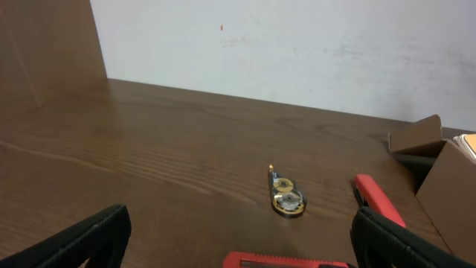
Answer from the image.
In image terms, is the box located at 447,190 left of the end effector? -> No
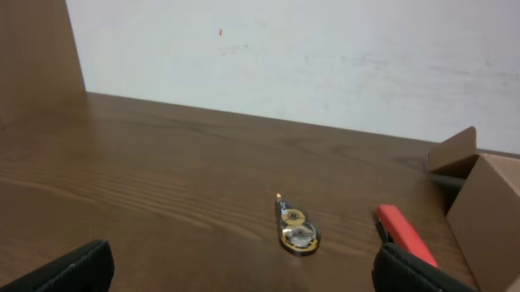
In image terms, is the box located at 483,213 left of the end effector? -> No
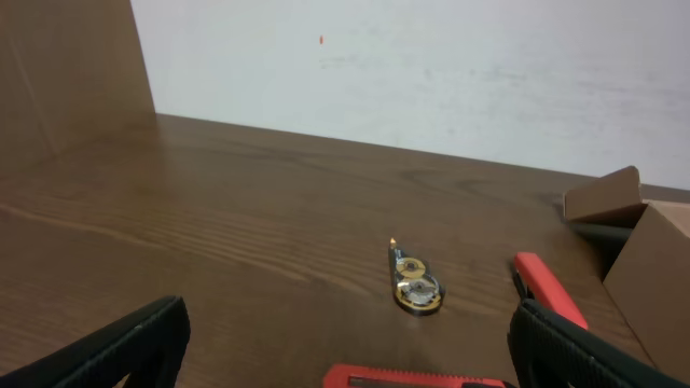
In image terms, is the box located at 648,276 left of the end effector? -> No
